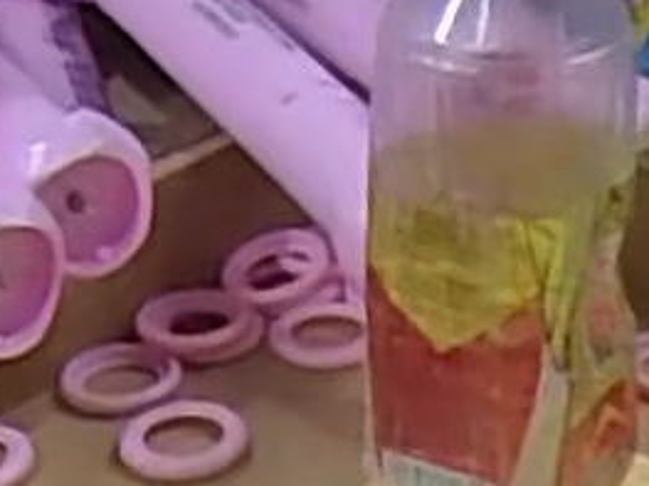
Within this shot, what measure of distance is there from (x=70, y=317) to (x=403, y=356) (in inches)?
6.92

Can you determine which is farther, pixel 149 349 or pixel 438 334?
pixel 149 349

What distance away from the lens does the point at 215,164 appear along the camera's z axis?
60.3cm

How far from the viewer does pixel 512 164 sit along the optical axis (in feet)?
1.663

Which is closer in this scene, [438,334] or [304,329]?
[438,334]

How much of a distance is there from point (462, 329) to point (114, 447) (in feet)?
0.428

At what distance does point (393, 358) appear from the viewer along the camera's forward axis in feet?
1.569

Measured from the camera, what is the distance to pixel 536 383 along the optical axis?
46.5 centimetres

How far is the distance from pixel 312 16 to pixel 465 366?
214mm

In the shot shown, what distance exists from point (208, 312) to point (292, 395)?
4.9 centimetres

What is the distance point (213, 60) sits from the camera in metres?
0.608

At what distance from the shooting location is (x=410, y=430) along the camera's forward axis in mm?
483

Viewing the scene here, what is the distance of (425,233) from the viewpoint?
0.459m

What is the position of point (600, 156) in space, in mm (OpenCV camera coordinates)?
(77, -24, 514)

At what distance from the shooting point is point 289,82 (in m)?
0.585

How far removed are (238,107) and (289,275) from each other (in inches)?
2.45

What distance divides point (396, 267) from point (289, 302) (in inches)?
5.66

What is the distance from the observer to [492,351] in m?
0.463

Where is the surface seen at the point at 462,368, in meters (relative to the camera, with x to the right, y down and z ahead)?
(0.035, 0.032, 0.469)

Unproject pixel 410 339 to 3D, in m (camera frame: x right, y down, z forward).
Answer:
(0.022, 0.025, 0.473)
